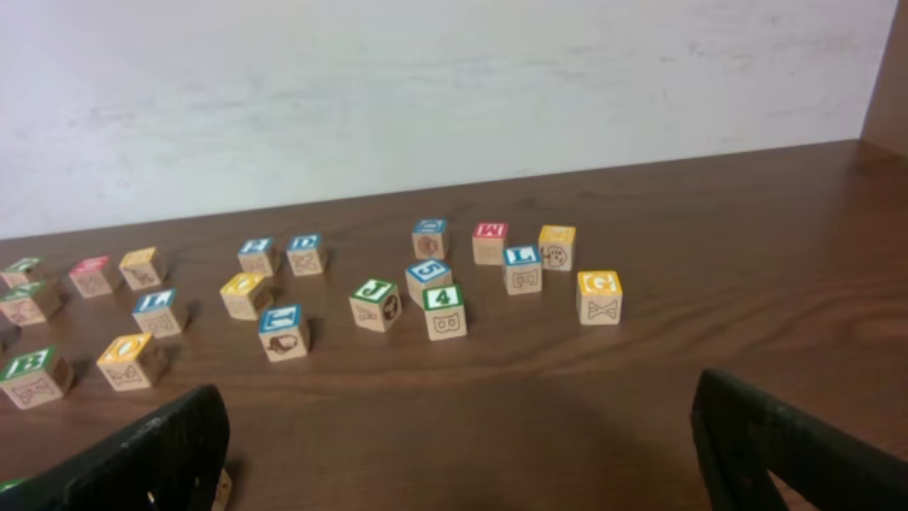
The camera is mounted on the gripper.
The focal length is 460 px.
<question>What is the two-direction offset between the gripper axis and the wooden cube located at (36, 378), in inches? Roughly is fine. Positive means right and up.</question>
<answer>-12, -6</answer>
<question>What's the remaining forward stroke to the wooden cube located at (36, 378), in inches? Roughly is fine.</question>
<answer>8</answer>
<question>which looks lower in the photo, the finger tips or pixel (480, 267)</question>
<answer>the finger tips</answer>
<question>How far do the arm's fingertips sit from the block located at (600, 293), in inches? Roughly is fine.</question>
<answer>11</answer>
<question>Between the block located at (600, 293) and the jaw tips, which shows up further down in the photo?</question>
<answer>the jaw tips</answer>
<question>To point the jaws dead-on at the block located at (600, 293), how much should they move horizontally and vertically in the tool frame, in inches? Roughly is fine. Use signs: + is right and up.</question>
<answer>4, -4</answer>
